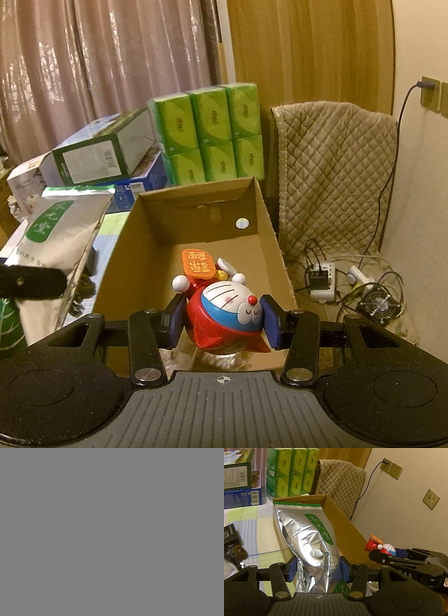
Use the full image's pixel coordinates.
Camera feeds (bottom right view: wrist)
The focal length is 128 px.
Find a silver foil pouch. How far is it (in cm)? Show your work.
Location: (309, 538)
Endpoints: (292, 551), (336, 540)
Size in the image = sqrt((336 - 292)^2 + (551 - 540)^2) = 45 px
True size: about 5.3 cm
Distance from the camera = focal length * true size / size in the image = 128 * 5.3 / 45 = 15.1 cm
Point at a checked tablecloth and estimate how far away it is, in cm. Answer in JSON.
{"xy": [258, 528], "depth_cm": 45.6}
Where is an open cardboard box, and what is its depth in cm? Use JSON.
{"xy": [346, 528], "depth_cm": 41.7}
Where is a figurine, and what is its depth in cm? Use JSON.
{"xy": [380, 547], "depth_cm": 21.7}
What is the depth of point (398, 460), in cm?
60.9
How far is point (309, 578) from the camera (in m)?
0.124
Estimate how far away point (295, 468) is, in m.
0.538
